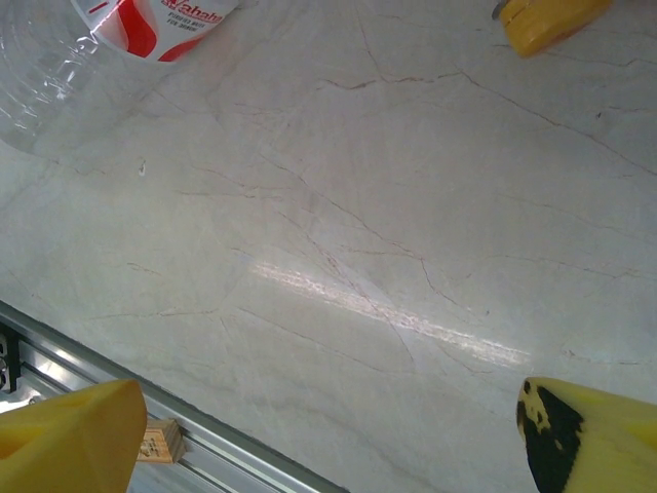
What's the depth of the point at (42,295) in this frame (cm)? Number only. 35.1
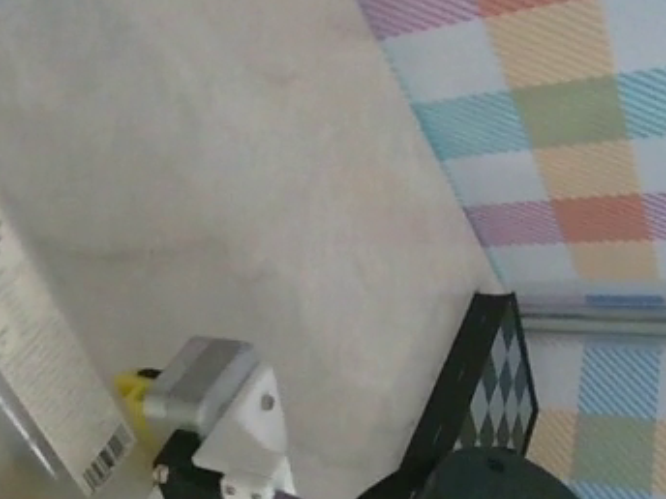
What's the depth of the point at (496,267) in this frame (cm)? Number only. 99.0
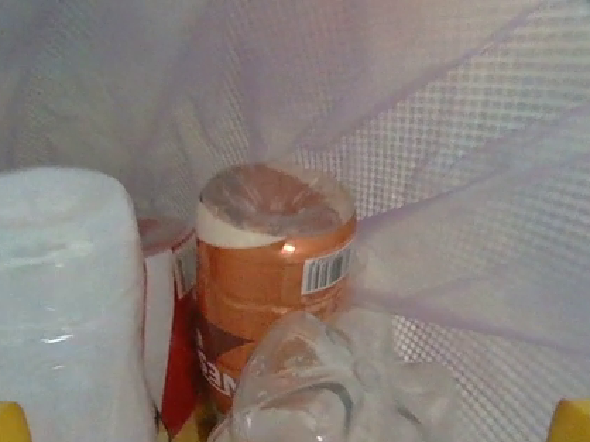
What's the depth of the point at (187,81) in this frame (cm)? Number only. 22.3
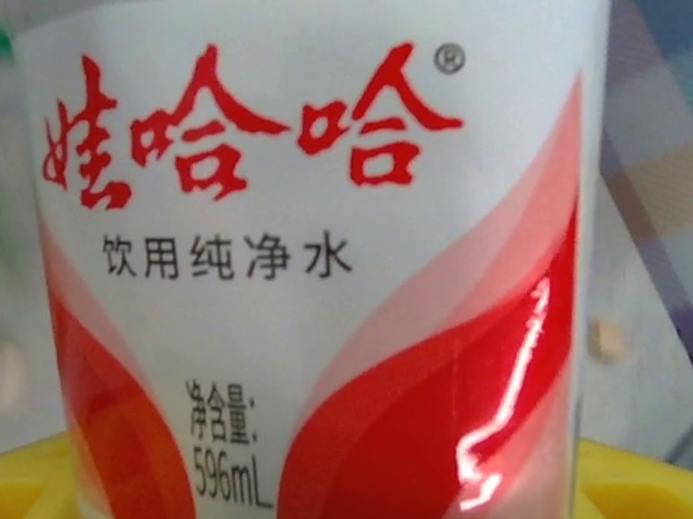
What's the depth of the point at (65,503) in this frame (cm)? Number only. 6.5
